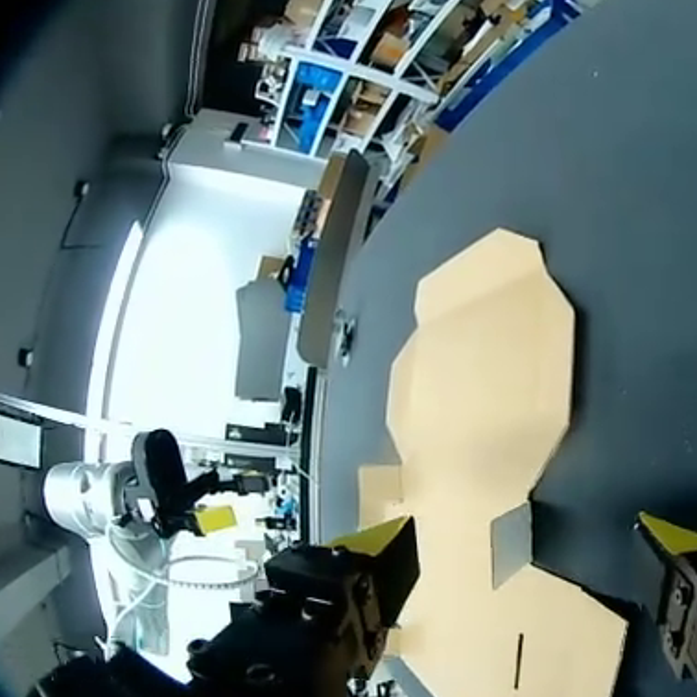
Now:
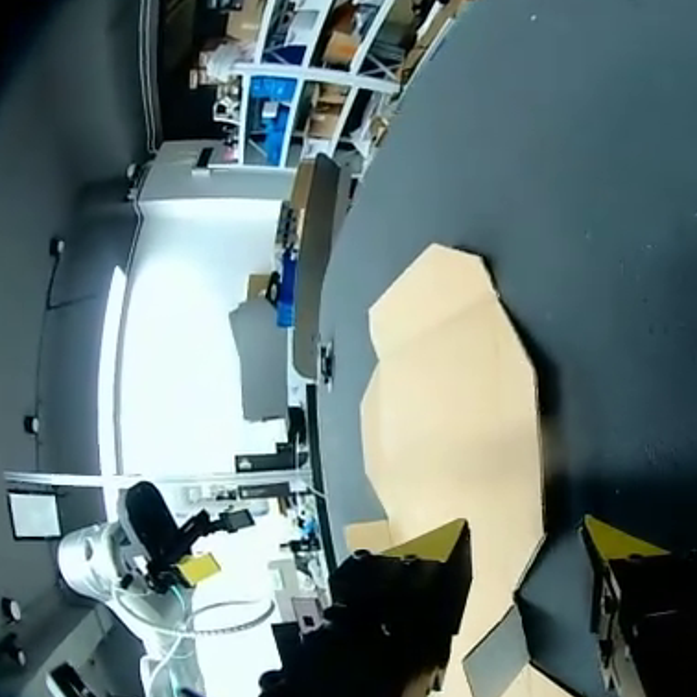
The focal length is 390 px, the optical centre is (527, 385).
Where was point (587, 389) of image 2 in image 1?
[607, 328]
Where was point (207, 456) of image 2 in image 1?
[196, 420]
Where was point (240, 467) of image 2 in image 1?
[230, 435]
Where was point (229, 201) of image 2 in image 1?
[255, 180]
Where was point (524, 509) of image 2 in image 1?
[549, 418]
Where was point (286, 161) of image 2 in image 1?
[317, 151]
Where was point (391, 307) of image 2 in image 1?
[443, 279]
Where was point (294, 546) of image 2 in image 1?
[269, 522]
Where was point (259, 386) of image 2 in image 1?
[254, 365]
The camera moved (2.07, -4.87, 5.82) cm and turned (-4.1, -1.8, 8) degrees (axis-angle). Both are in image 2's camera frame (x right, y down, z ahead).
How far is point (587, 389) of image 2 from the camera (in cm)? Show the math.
Match in image 1: (607, 328)
Lens distortion: small
Without the rotation = (607, 328) rotated by (4.1, 1.8, -8) degrees = (610, 287)
Parallax in y = 287 - 389 = -102 px
Pixels from centre = 287 - 385 = -98 px
Depth = (focal length * move down - pixels from centre * move ahead) / parallax = (390 * (-4.87) - (-98) * 5.82) / (-102) = (-1899.3 - (-570.36)) / (-102) = -1328.94 / (-102) = 13.0 cm
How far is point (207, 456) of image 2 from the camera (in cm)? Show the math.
Match in image 1: (196, 420)
Lens distortion: too large to triangulate
Estimated depth: about 230.7 cm
